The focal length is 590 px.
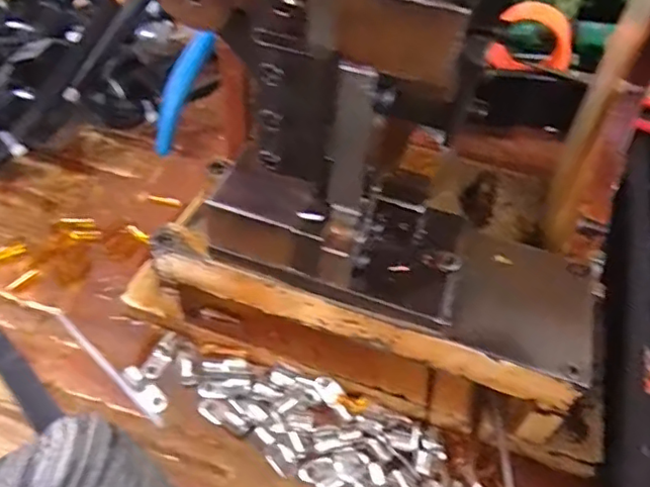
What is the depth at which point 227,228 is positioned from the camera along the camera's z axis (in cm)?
30.8

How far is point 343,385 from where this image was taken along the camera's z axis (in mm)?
357

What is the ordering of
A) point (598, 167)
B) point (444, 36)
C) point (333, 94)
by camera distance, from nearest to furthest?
point (444, 36), point (333, 94), point (598, 167)

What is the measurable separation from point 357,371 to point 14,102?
315 mm

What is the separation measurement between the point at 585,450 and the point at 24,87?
0.47 meters

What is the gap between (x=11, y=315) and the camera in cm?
39.2

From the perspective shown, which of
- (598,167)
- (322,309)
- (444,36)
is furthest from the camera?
(598,167)

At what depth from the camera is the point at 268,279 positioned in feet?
1.04

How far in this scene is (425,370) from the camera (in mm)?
359

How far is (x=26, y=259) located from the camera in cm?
42.1

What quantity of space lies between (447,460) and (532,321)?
0.314 feet

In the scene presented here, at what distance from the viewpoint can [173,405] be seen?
13.94 inches

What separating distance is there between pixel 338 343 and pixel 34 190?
0.923 ft

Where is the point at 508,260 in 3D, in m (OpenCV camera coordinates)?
(0.104, 0.009, 0.334)

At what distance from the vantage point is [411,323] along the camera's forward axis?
0.987ft

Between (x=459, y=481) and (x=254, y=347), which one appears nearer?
(x=459, y=481)

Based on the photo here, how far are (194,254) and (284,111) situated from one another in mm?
127

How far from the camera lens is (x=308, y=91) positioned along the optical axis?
0.22 metres

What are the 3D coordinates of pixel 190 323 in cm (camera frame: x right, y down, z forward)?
(-8.7, 5.2, 37.8)

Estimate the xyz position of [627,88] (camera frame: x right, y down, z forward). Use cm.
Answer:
(17.3, -8.9, 34.2)

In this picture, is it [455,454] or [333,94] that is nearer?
[333,94]

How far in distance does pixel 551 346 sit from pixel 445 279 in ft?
0.21

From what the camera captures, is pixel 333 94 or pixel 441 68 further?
pixel 333 94
